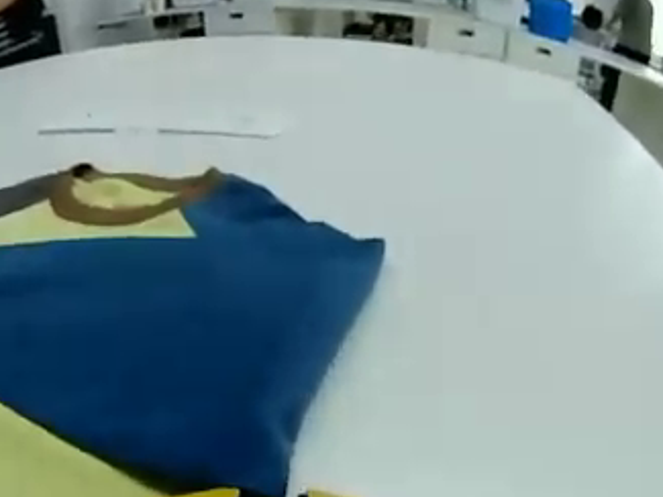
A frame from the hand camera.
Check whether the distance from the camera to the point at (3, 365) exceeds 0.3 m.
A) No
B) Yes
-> A) No
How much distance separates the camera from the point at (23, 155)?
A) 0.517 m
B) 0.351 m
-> B) 0.351 m
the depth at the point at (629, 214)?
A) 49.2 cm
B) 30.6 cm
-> B) 30.6 cm
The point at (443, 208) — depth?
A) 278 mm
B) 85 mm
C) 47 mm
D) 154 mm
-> A) 278 mm
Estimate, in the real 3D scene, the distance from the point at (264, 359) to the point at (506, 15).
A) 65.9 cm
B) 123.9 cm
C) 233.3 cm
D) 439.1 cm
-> C) 233.3 cm
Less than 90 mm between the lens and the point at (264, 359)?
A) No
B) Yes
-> A) No
